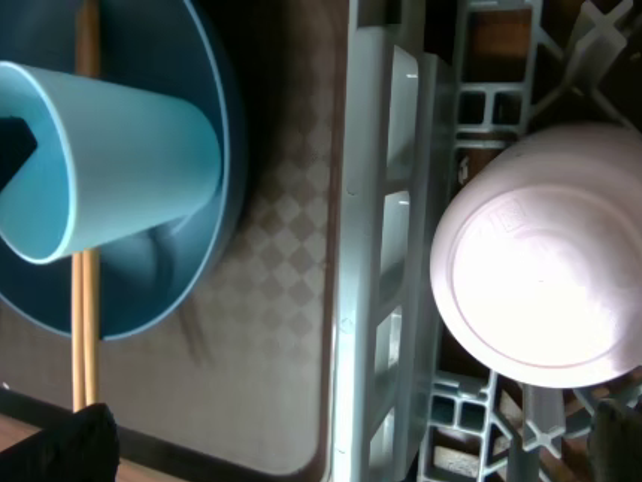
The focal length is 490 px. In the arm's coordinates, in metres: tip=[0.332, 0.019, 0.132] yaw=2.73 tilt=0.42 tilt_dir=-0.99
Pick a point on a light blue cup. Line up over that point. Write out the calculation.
Light blue cup: pixel (118, 173)
Where the gripper would land: (433, 309)
Gap right in the image ~ -0.117 m
Gap up in the image ~ 0.050 m
Image right, in the arm's axes = (cos(yaw), sin(yaw)) = (cos(2.73), sin(2.73)) = (-0.916, 0.400)
Image up, in the arm's axes = (-sin(yaw), cos(yaw)) = (-0.400, -0.916)
Move = gap right * image right + gap up * image up = -0.117 * (-0.916, 0.400) + 0.050 * (-0.400, -0.916) = (0.087, -0.093) m
Target = tip + move = (0.332, 0.019) + (0.087, -0.093) = (0.419, -0.074) m
Length of the move = sqrt(0.087**2 + (-0.093)**2) = 0.127 m
Lined up before the move (within 0.02 m)? 0.127 >= 0.02, so no
